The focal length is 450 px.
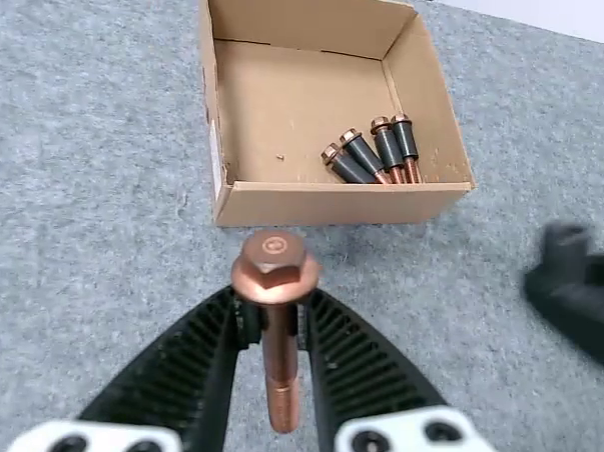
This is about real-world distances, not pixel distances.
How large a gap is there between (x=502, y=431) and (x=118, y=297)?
0.939ft

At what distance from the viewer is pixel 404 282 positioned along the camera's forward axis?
366 mm

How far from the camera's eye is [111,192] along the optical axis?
330 millimetres

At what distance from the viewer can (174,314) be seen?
307mm

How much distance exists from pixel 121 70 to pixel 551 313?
1.171 ft

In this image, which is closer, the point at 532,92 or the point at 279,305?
the point at 279,305

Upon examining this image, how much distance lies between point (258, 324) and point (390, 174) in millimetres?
295

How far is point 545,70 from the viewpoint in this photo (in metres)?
0.53

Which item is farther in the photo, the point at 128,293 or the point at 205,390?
the point at 128,293

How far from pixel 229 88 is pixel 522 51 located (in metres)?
0.36

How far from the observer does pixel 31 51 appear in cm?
36.4

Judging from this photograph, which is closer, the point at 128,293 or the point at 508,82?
the point at 128,293

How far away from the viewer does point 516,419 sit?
1.120 ft

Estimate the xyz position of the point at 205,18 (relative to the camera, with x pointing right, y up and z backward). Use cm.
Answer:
(-7.4, 16.0, -34.4)

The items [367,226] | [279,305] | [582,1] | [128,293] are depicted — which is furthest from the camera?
[582,1]

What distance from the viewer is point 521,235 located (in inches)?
16.52

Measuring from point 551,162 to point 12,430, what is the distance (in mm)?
504

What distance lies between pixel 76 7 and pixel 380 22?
27.0 centimetres

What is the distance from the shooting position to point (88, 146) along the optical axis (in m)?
0.34

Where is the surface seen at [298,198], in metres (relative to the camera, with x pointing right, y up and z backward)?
(-0.002, 0.019, -0.304)

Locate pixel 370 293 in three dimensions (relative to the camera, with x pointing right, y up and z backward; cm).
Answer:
(5.3, -5.2, -35.4)

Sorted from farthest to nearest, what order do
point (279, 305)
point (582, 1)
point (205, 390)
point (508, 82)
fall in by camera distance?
point (582, 1) > point (508, 82) > point (279, 305) > point (205, 390)

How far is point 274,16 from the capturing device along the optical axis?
15.39 inches
